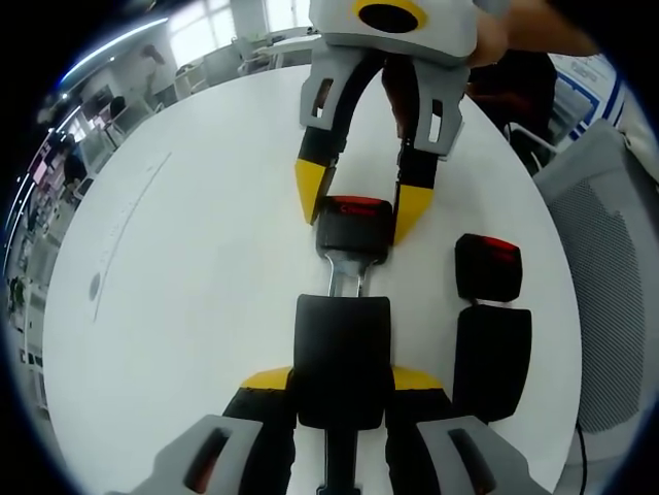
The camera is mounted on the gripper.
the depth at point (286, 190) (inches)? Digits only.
7.3
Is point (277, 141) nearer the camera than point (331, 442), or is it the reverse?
point (331, 442)
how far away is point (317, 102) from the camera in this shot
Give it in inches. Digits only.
4.3
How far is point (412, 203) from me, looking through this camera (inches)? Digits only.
5.0
